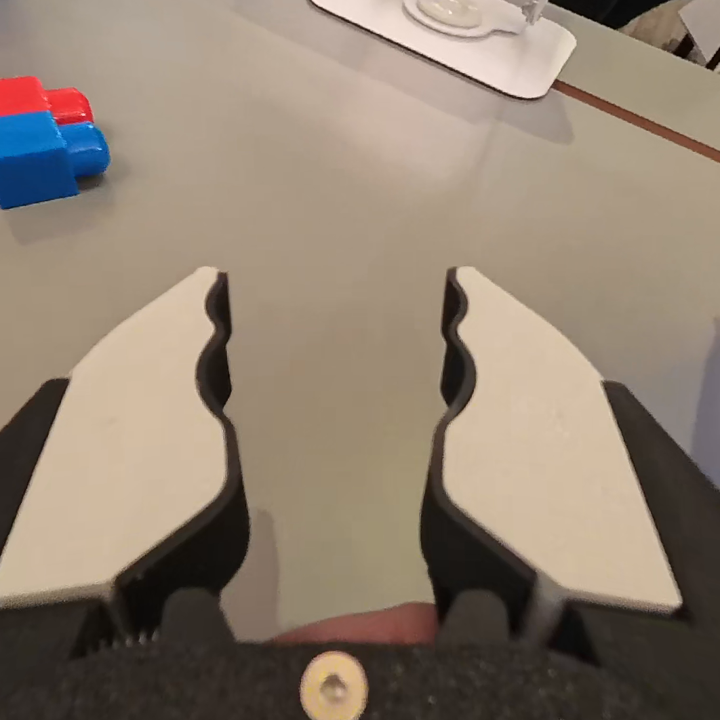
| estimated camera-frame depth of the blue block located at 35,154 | 24.7 cm |
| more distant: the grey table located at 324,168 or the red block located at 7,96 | The grey table |
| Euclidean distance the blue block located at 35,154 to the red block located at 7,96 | 4.6 cm |
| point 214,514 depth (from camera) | 7.0 cm |
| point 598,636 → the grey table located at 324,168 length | 31.4 cm |
